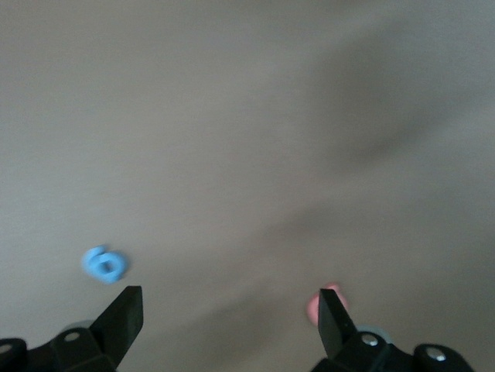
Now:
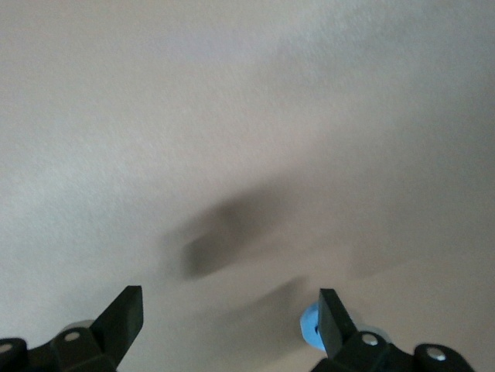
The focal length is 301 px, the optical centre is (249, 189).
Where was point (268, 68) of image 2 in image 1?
[77, 95]
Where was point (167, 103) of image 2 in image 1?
[15, 107]
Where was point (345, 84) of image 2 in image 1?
[120, 109]
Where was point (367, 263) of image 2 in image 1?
[132, 221]
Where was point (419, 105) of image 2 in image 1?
[162, 126]
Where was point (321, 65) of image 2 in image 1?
[107, 97]
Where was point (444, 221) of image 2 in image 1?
[179, 197]
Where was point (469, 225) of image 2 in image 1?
[194, 201]
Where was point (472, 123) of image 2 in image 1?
[193, 139]
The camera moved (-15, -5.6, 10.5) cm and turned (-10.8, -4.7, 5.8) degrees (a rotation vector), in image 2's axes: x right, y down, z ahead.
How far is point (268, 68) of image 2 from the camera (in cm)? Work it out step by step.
Same point in image 1: (77, 95)
Lens distortion: small
With the camera's turn undone = (77, 95) rotated by (10.8, 4.7, -5.8) degrees = (86, 52)
Shift in x = 86 - 268 = -182 px
Pixels from centre = 86 - 249 = -163 px
Depth = (focal length * move right - pixels from centre * move ahead) / shift = (301 * (-15) - (-163) * 10.5) / (-182) = (-4515 - (-1711.5)) / (-182) = -2803.5 / (-182) = 15.4 cm
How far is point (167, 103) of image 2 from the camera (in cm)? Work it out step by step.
Same point in image 1: (15, 107)
Lens distortion: small
With the camera's turn undone = (15, 107) rotated by (10.8, 4.7, -5.8) degrees = (30, 73)
Shift in x = 30 - 167 = -137 px
Pixels from centre = 30 - 249 = -219 px
Depth = (focal length * move right - pixels from centre * move ahead) / shift = (301 * (-15) - (-219) * 10.5) / (-137) = (-4515 - (-2299.5)) / (-137) = -2215.5 / (-137) = 16.2 cm
